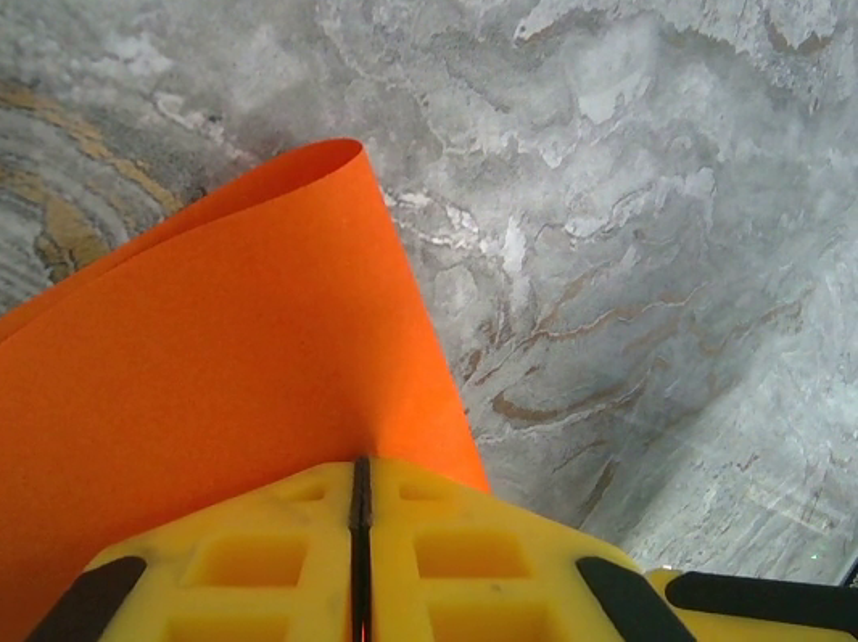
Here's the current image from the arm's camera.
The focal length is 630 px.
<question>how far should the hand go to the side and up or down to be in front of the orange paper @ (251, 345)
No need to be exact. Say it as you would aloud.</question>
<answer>left one inch, up one inch</answer>
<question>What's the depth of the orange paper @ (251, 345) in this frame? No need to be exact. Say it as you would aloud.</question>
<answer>three inches</answer>
